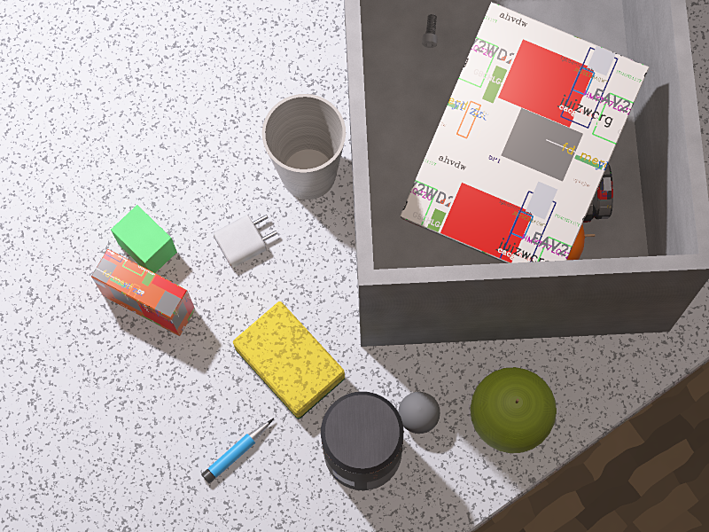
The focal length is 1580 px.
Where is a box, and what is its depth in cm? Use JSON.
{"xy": [524, 140], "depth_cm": 140.6}
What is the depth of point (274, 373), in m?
1.495
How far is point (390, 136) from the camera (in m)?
1.593
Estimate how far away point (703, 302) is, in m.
1.543
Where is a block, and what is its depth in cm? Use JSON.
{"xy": [144, 239], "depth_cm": 151.7}
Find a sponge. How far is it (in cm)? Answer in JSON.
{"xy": [289, 359], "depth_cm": 149.9}
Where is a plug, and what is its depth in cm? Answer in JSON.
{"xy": [241, 240], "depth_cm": 154.5}
